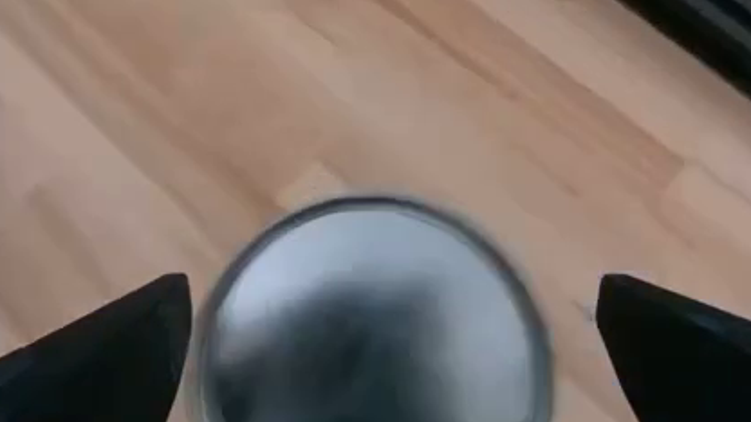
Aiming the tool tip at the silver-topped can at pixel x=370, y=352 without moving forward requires 0.01 m left and 0.01 m down.
